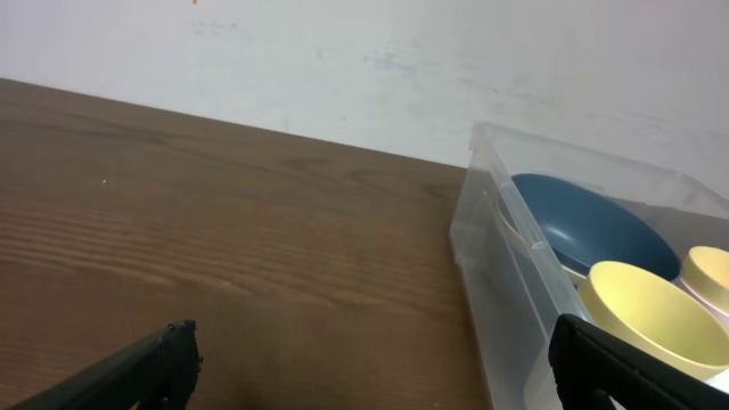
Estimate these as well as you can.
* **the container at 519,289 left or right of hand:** right
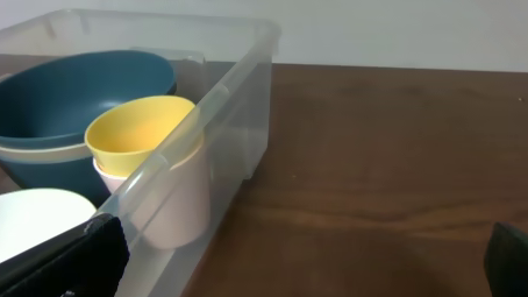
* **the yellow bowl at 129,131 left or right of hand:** left
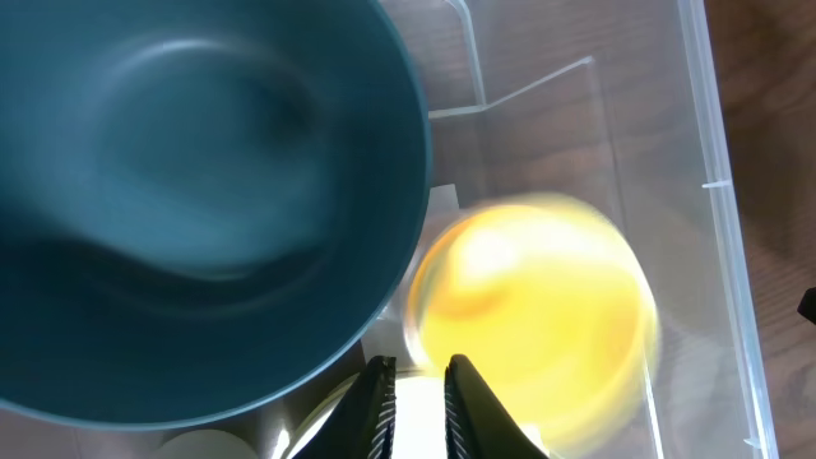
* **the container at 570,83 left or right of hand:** right
